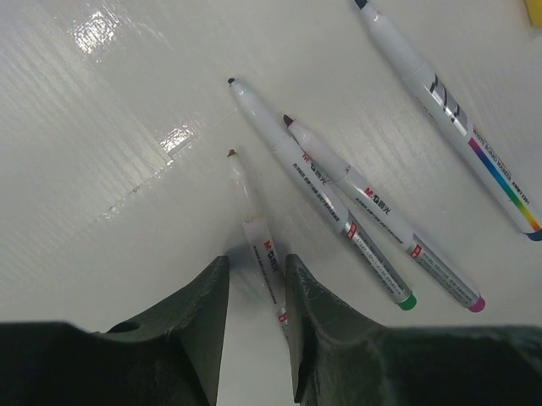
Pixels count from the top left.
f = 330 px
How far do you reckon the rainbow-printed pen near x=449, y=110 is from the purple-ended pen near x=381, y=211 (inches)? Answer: About 1.8 inches.
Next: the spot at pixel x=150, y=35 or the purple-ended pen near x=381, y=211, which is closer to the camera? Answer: The spot at pixel x=150, y=35 sits closer.
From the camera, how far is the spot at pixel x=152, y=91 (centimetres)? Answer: The depth is 12.3 centimetres.
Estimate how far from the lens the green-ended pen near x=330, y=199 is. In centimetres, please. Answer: The camera is 13.4 centimetres from the green-ended pen near x=330, y=199.
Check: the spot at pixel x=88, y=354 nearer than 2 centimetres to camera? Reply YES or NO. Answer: NO
